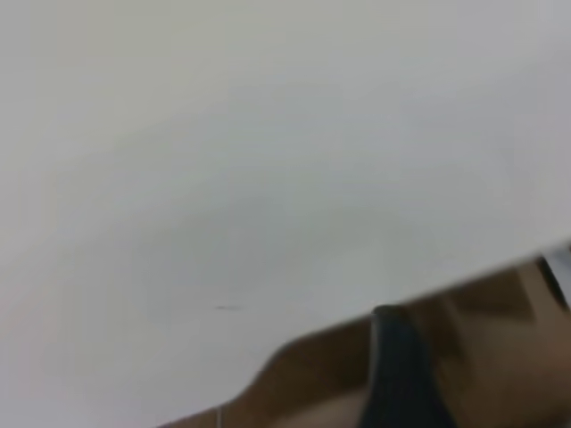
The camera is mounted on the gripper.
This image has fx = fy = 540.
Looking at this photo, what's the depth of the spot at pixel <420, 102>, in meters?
0.41
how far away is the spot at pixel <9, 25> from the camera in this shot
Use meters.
0.49
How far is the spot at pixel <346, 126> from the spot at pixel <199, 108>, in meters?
0.12
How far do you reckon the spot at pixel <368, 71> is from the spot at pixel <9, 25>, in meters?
0.32
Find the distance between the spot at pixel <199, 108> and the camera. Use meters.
0.43
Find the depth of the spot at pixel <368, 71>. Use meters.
0.42
